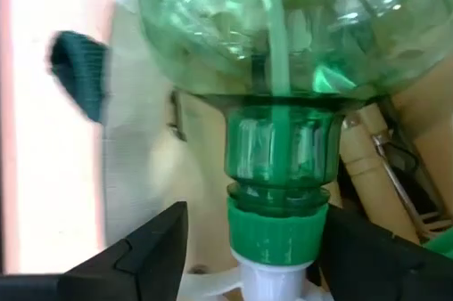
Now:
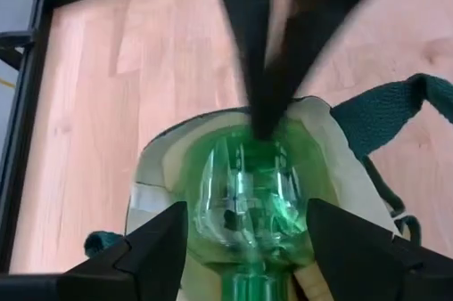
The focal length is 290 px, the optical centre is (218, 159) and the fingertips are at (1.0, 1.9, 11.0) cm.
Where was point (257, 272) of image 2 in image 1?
[286, 116]
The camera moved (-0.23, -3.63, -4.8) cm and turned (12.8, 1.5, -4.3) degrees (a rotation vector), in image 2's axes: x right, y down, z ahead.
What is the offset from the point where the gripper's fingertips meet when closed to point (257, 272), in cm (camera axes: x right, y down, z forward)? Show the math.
Same point in image 1: (286, 116)
Lens distortion: small
Corrected for the turn = (286, 116) rotated by (-12.8, -1.5, 4.3) degrees = (278, 186)
Shift in y = 186 − 272 = -86 px
Pixels from centre = 186 − 159 = 27 px
Depth = (focal length × move down − pixels from centre × move ahead) ÷ shift = (290 × (-3.63) − 27 × (-4.8)) ÷ (-86) = (-1052.7 − (-129.6)) ÷ (-86) = -923.1 ÷ (-86) = 10.7 cm
Right of the camera = (x − centre x) × depth ÷ focal length = (257 − 218) × 10.7 ÷ 290 = 1.4 cm
Down from the camera = (y − centre y) × depth ÷ focal length = (272 − 159) × 10.7 ÷ 290 = 4.2 cm
From the fingertips = (right, down, depth) − fingertips = (1.4, 4.2, 10.7) − (1.0, 1.9, 11.0) = (0.4, 2.3, -0.3) cm
Is that point where the fingertips would close? no
